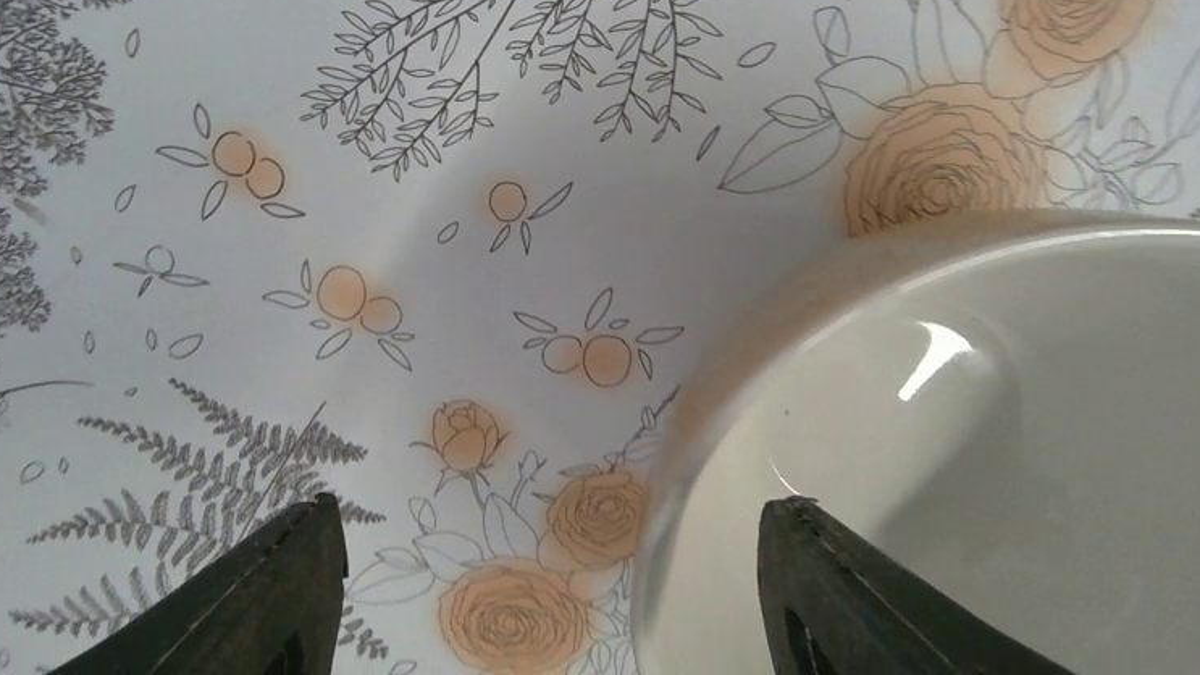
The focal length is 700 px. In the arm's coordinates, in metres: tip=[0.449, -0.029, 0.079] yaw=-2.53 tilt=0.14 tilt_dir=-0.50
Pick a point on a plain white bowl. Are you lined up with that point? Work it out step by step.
Plain white bowl: at (963, 385)
Spot straight below the gripper: (566, 349)
Offset right in the picture ≈ 0.084 m
Offset up in the picture ≈ -0.005 m
Picture right, in the arm's axes = (cos(yaw), sin(yaw)) = (cos(-2.53), sin(-2.53)) = (-0.819, -0.574)
Picture up, in the arm's axes = (-sin(yaw), cos(yaw)) = (0.574, -0.819)
Move = offset right × picture right + offset up × picture up = 0.084 × (-0.819, -0.574) + (-0.005) × (0.574, -0.819) = (-0.072, -0.044) m
Goal = tip + move = (0.449, -0.029) + (-0.072, -0.044) = (0.377, -0.073) m
Distance to move = √((-0.072)² + (-0.044)²) = 0.084 m
Lined up (within 0.02 m)? 0.084 ≥ 0.02, so no
